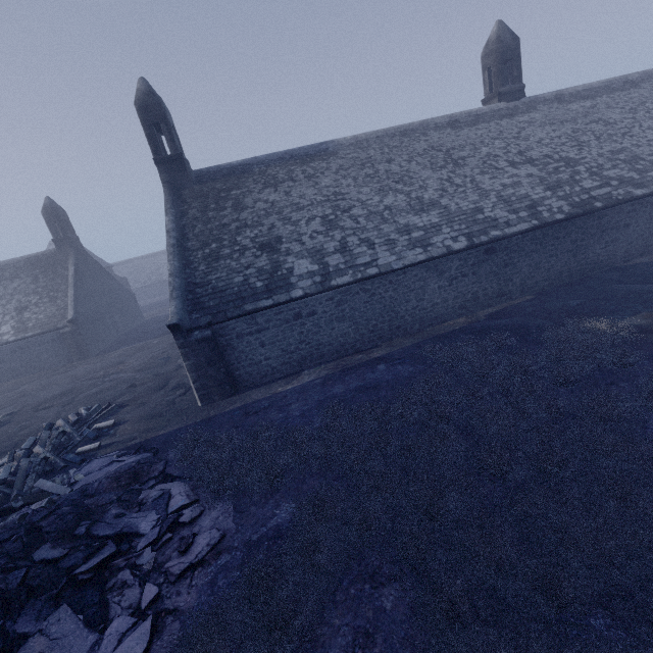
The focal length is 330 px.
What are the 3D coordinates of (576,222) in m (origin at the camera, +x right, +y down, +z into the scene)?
(10.82, -4.48, 14.11)

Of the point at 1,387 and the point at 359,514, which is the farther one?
the point at 1,387

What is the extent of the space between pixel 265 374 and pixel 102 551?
7.12m

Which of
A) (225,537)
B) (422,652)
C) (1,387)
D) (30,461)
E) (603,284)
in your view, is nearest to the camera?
(422,652)

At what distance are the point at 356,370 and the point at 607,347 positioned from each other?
7233 mm

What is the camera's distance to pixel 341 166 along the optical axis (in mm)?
16016

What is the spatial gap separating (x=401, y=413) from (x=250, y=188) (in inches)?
494

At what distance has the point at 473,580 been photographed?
4176 millimetres

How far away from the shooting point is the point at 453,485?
556 cm

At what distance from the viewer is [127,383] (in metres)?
17.0

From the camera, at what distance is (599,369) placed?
26.8 feet

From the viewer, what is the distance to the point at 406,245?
13156 millimetres

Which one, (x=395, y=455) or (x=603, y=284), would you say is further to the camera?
(x=603, y=284)

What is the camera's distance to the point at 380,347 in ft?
42.8

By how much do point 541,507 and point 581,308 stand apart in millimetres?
9697

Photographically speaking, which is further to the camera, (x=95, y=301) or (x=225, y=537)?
(x=95, y=301)

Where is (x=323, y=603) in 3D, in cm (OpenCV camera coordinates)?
(-4, 384, 453)

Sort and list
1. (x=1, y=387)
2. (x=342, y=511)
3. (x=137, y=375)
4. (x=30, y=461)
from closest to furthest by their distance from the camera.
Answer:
(x=342, y=511), (x=30, y=461), (x=137, y=375), (x=1, y=387)

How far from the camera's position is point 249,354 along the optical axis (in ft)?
40.2

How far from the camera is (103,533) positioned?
6453 millimetres

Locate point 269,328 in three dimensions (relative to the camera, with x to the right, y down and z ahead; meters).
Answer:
(-2.12, 0.06, 12.20)

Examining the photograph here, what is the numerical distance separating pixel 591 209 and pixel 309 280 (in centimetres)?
1242

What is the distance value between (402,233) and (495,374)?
7262 mm
